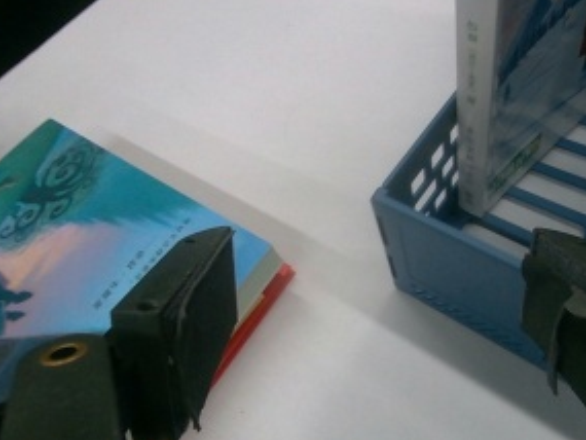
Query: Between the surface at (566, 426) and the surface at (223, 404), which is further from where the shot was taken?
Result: surface at (223, 404)
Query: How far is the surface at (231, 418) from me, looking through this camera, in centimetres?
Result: 23.9
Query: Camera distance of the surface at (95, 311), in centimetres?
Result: 24.9
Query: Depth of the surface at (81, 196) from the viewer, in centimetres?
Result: 30.2
